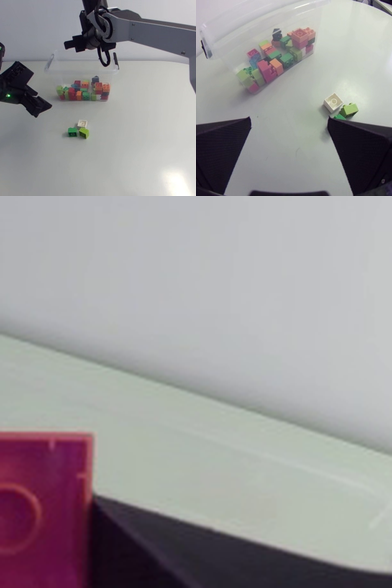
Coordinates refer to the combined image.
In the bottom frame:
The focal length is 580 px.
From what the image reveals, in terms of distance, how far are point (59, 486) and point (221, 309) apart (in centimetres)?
40.8

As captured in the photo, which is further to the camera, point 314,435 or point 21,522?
point 314,435

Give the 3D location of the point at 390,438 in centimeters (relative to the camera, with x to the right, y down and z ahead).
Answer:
(19.3, 4.5, 55.0)

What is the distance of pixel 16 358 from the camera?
517mm

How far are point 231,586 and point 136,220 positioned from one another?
432mm

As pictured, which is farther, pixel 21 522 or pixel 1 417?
pixel 1 417

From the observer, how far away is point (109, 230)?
0.467 meters

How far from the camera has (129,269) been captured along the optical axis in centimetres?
48.7

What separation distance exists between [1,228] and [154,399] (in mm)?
205

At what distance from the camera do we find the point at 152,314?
1.678 ft

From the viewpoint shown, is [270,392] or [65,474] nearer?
[65,474]

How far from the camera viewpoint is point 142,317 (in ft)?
1.686

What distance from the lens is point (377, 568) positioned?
0.737 feet

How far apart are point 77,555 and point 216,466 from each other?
0.145 m

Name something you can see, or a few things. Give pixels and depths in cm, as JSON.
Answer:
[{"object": "red brick", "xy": [3, 522], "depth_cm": 9.7}]

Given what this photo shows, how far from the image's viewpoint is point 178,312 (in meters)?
0.505

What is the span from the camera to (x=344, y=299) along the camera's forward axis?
1.550 ft

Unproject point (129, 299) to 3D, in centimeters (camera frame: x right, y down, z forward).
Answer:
(-5.7, -8.0, 50.4)
